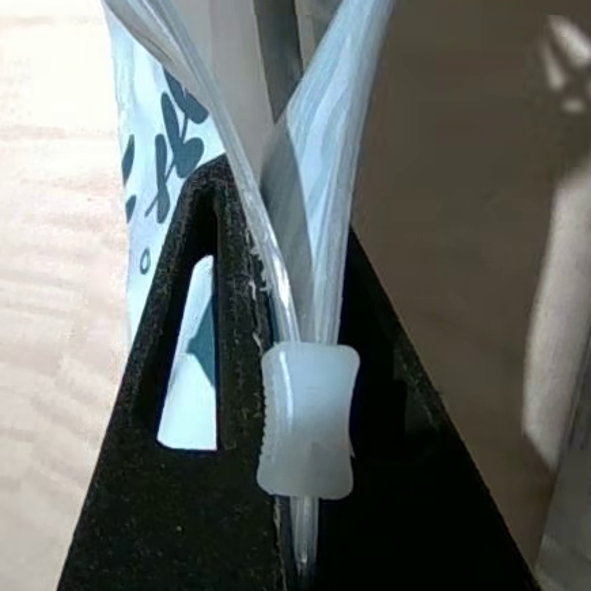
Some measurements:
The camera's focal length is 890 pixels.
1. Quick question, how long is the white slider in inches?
0.5 in
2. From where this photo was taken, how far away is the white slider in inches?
3.0 in
